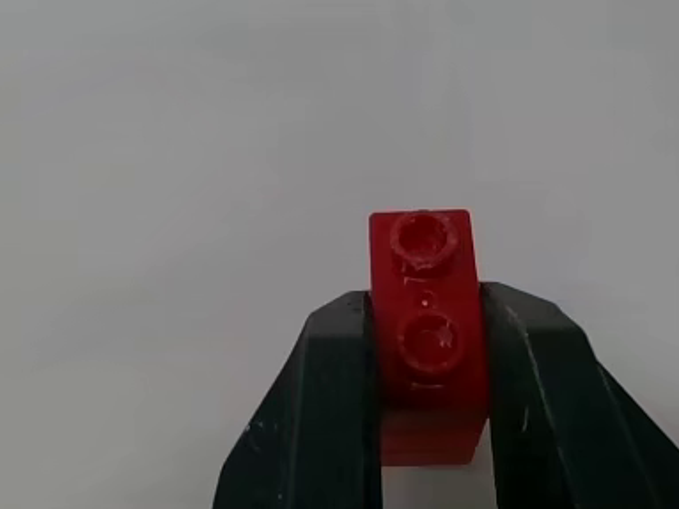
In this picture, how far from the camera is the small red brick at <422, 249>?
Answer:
Approx. 9.6 cm
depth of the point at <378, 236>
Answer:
Approx. 9.8 cm
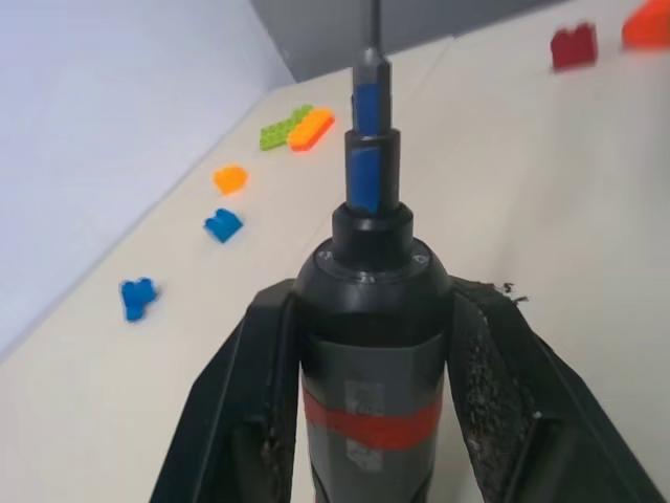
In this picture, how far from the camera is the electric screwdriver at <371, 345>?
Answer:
Approx. 7.7 cm
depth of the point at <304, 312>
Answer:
Approx. 8.2 cm
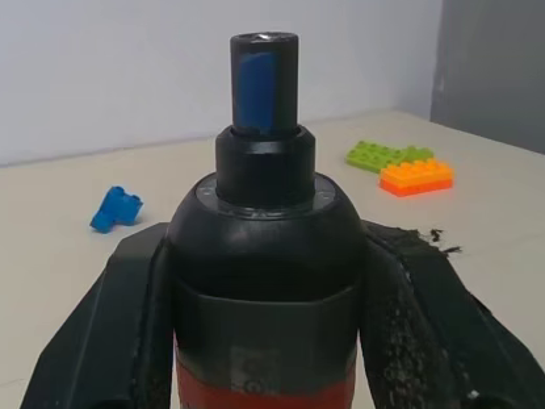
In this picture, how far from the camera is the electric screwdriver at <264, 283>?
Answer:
Approx. 7.8 cm
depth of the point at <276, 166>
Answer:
Approx. 8.0 cm
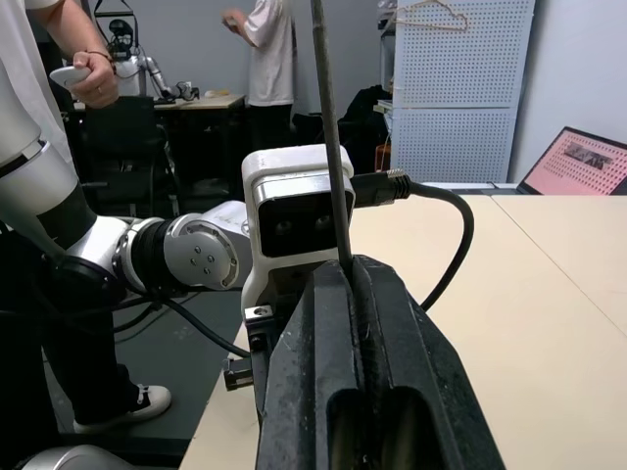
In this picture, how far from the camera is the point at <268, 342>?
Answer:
Approx. 16.9 cm
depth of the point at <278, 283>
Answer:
Approx. 18.3 cm
